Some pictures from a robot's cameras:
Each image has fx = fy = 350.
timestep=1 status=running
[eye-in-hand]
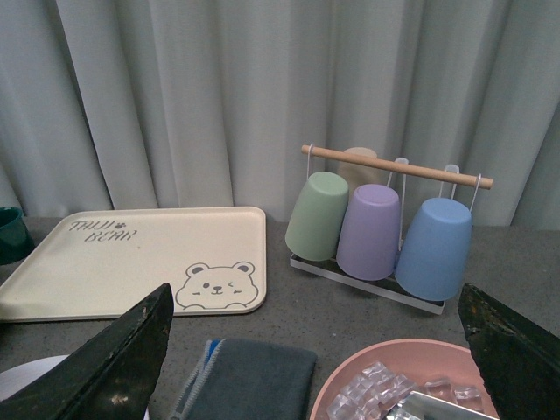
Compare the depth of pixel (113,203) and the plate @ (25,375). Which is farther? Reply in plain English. In this photo, of pixel (113,203) and the plate @ (25,375), the more distant one is pixel (113,203).
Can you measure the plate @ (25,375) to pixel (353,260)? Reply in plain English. distance from the plate @ (25,375) to pixel (353,260) is roughly 37.6 centimeters
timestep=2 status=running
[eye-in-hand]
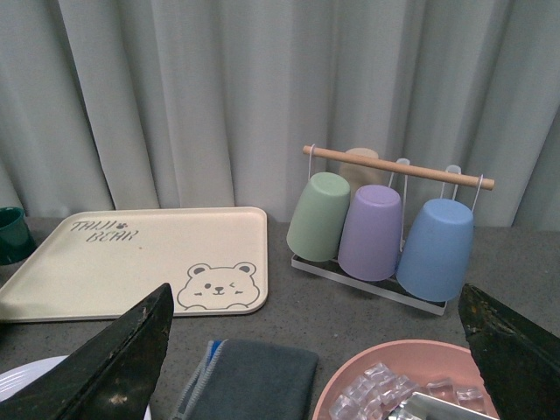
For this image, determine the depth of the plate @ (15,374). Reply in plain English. Along the camera's viewing axis, the plate @ (15,374) is 35.3 centimeters out.
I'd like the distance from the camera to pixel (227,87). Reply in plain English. Pixel (227,87) has a depth from the camera of 56.1 centimeters.
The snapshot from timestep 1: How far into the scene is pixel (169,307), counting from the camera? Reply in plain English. Measured from the camera, pixel (169,307) is 9.7 centimeters away.
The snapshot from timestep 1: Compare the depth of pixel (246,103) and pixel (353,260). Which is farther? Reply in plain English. Between pixel (353,260) and pixel (246,103), the one that lies farther from the camera is pixel (246,103).
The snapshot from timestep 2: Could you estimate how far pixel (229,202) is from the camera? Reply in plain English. The camera is separated from pixel (229,202) by 67.3 centimeters.
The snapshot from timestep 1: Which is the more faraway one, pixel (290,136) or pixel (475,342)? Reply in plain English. Comparing pixel (475,342) and pixel (290,136), the more distant object is pixel (290,136).
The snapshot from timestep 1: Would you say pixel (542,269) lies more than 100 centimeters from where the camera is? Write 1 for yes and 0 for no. 0
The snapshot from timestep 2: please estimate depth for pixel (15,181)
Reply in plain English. The camera sees pixel (15,181) at a depth of 65.3 centimeters.
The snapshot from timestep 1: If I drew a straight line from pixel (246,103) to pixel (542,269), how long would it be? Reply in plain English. Between pixel (246,103) and pixel (542,269), the distance is 53.8 centimeters.
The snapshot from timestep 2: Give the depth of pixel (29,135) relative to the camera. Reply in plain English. Pixel (29,135) has a depth from the camera of 58.5 centimeters.
